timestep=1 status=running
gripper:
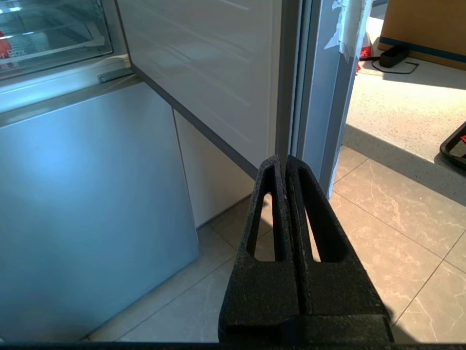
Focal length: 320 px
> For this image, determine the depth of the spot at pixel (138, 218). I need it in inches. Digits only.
39.3
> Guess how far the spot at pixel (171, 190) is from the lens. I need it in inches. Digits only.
40.7
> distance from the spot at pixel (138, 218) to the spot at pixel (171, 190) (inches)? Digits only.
5.2
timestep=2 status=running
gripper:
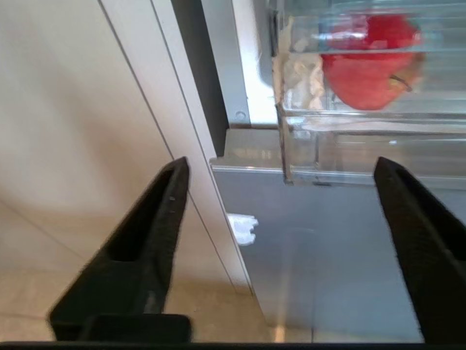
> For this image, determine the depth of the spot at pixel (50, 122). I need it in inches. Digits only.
18.0
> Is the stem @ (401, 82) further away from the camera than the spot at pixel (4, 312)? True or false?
False.
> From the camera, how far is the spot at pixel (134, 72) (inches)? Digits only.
14.6
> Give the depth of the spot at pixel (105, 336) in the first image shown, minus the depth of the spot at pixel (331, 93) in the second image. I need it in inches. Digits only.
30.3
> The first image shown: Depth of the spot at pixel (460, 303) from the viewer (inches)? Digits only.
43.5
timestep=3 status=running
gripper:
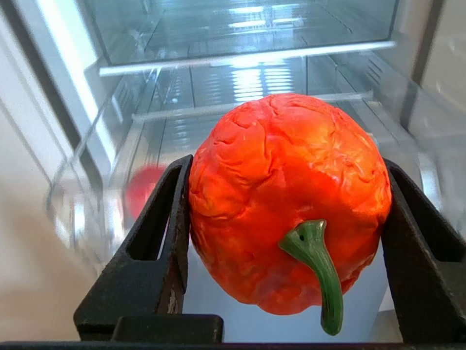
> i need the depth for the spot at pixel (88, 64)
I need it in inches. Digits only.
19.7
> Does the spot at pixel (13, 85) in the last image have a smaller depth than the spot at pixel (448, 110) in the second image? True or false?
False.
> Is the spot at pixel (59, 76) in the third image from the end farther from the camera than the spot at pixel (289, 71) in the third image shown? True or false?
True.
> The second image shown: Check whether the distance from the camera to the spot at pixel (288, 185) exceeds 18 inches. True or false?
False.
